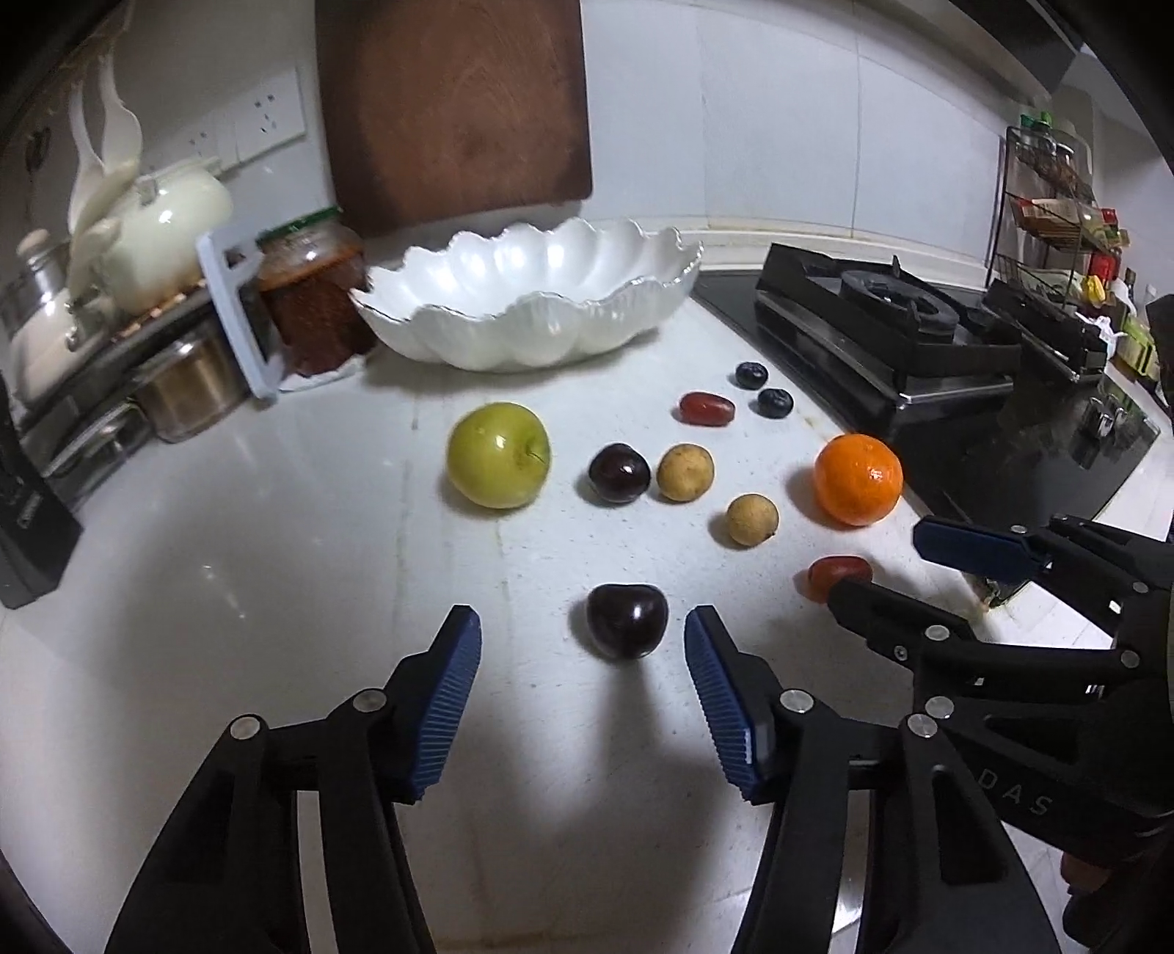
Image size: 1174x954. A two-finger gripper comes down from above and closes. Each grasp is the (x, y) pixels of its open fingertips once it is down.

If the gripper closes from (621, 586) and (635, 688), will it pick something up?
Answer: Yes

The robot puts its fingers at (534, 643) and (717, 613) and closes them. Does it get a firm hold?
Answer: Yes

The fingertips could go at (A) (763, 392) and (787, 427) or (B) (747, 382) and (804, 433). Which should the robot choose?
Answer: A

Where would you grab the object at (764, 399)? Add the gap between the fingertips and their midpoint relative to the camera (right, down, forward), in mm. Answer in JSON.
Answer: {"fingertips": [[733, 396], [815, 422]], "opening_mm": 54, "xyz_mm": [117, -54, 252]}

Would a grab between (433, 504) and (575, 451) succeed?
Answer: Yes

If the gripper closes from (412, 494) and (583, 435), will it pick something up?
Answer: Yes

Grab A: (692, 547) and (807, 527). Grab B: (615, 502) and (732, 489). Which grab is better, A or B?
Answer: A

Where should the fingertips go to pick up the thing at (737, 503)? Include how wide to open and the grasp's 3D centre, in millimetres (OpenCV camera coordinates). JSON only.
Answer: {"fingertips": [[734, 489], [772, 580]], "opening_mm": 52, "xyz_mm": [74, 14, 185]}

